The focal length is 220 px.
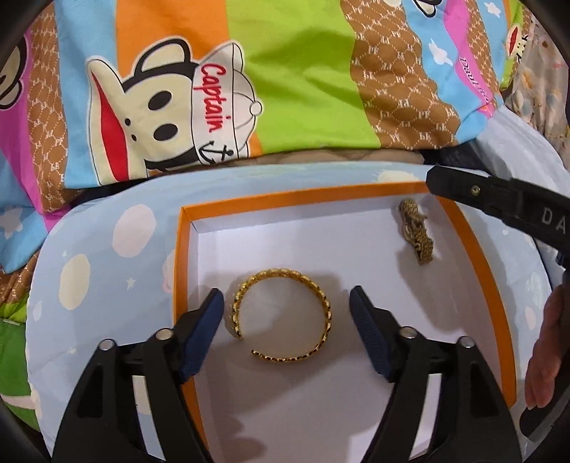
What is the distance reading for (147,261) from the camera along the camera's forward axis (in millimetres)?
139

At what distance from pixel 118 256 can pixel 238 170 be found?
0.136 meters

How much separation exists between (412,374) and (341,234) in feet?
0.377

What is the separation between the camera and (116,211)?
163 mm

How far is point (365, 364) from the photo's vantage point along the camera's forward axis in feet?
0.359

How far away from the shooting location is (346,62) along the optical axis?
0.691 ft

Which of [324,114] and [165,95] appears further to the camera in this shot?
[324,114]

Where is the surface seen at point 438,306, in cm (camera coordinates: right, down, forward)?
(11.5, 5.6, 12.7)

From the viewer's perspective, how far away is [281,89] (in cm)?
22.1

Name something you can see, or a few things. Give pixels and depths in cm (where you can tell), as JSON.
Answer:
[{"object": "bright striped cartoon-monkey blanket", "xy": [285, 89], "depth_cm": 22.1}, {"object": "orange-rimmed box", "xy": [185, 249], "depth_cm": 12.5}, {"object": "link band", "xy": [415, 231]}, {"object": "gold open bangle", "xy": [281, 315]}]

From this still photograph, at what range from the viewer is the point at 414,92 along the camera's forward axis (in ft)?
0.692

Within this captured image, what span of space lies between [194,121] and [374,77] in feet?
0.781

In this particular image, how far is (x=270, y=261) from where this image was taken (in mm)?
143

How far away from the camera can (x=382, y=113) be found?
24.0 cm

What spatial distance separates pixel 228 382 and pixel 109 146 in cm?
26.4

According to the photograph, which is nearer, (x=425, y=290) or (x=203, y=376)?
(x=203, y=376)

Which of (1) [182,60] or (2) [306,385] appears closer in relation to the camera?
(2) [306,385]

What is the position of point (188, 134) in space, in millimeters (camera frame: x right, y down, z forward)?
(-104, -104, 203)
